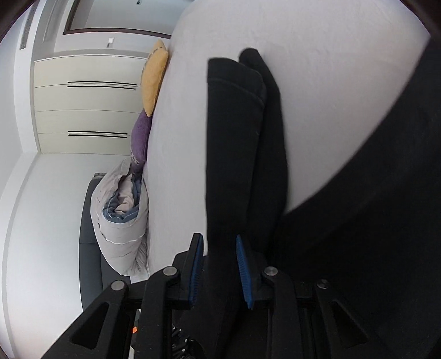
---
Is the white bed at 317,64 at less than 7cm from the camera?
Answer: No
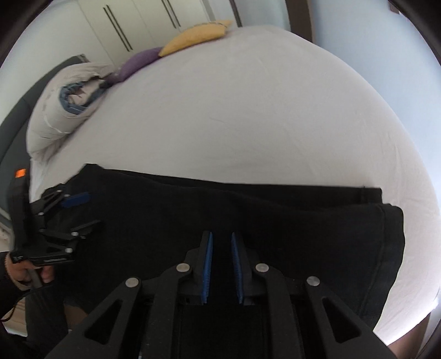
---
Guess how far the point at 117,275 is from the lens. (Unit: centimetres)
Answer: 17.6
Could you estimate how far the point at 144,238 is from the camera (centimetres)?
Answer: 19.2
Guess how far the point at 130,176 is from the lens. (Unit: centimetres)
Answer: 25.4
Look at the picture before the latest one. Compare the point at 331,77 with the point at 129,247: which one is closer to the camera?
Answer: point at 331,77
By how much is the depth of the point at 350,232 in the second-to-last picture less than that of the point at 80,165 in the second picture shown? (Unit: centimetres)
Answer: 30.6
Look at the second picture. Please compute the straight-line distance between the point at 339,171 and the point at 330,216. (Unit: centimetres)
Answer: 5.5
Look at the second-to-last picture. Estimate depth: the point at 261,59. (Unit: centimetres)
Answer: 14.9
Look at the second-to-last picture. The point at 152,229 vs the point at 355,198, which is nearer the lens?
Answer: point at 355,198
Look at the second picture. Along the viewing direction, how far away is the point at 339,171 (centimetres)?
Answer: 15.6
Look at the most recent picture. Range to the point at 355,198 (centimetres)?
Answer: 14.0
